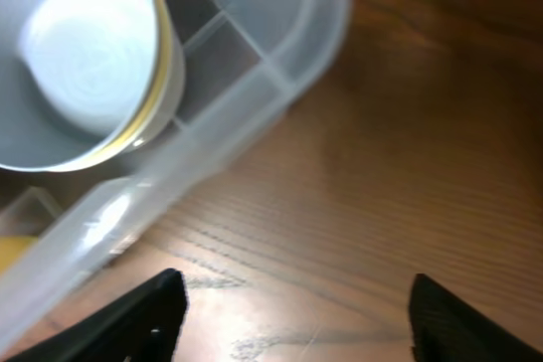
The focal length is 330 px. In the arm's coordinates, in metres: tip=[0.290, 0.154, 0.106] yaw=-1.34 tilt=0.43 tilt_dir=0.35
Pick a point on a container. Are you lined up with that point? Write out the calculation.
Container: pixel (260, 44)
Going straight down, the gripper lands at: (302, 232)
Offset right in the image: about -0.027 m
Offset up in the image: about 0.119 m
Image right, in the arm's axes = (cos(yaw), sin(yaw)) = (cos(-1.34), sin(-1.34)) = (0.229, -0.973)
Image up, in the arm's axes = (-sin(yaw), cos(yaw)) = (0.973, 0.229)
Move = offset right * image right + offset up * image up = -0.027 * (0.229, -0.973) + 0.119 * (0.973, 0.229) = (0.110, 0.054) m
Goal = tip + move = (0.290, 0.154) + (0.110, 0.054) = (0.400, 0.208) m
Distance to move = sqrt(0.110^2 + 0.054^2) = 0.123 m
Lined up (within 0.02 m)? 0.123 >= 0.02, so no
